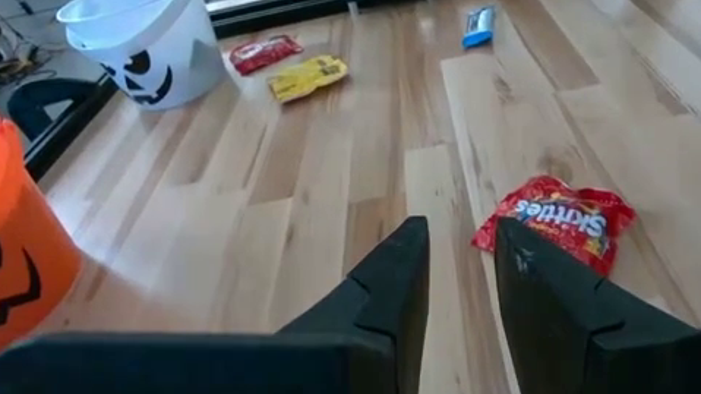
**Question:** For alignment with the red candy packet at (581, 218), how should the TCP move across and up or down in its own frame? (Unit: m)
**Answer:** right: 0.083 meters / down: 0.073 meters

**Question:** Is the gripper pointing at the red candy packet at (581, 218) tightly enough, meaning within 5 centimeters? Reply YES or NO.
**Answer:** NO

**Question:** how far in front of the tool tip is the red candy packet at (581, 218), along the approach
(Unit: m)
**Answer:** 0.154 meters

